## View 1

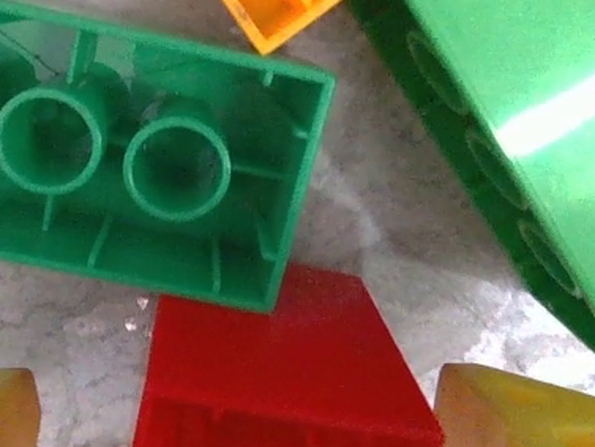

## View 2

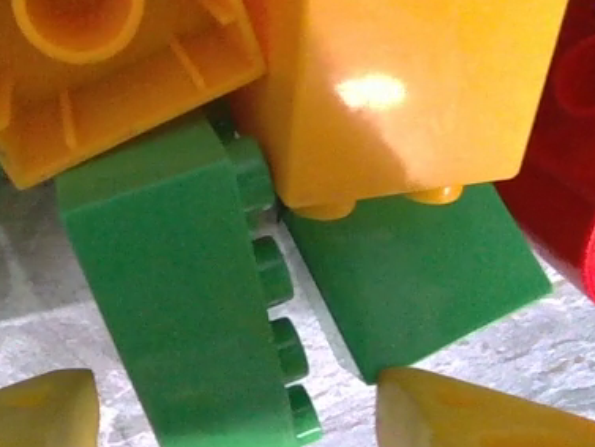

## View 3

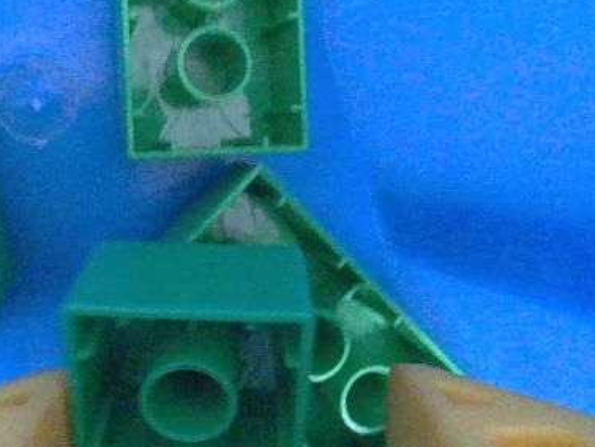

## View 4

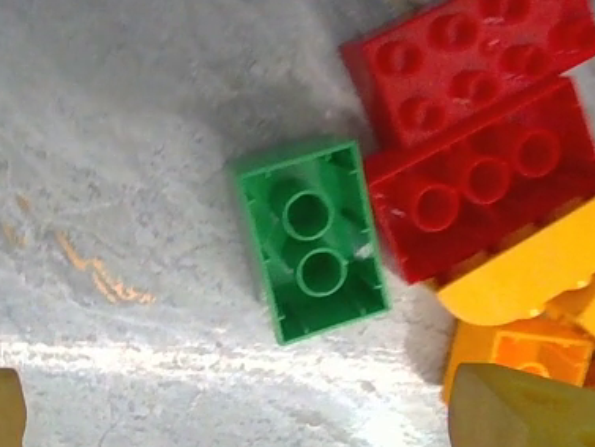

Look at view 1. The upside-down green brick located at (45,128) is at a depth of 8.6cm.
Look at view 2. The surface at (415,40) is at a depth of 6.5cm.
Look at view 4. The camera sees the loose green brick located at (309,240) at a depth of 16.6cm.
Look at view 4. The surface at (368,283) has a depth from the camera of 17.3cm.
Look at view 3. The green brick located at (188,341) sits 8.2cm from the camera.
